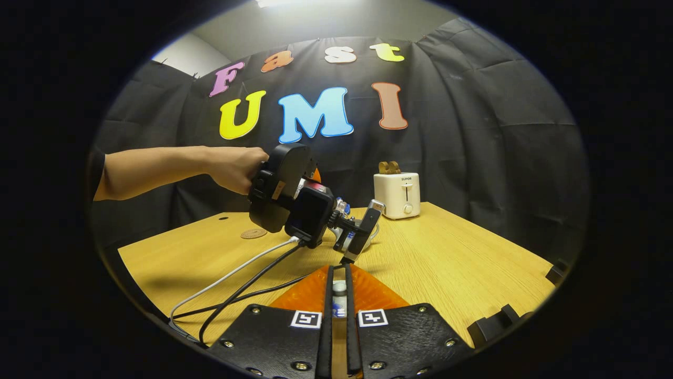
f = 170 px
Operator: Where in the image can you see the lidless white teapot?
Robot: No lidless white teapot in view, so I can't say.
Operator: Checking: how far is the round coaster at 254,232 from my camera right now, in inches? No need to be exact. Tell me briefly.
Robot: The round coaster at 254,232 sits about 19 inches away.
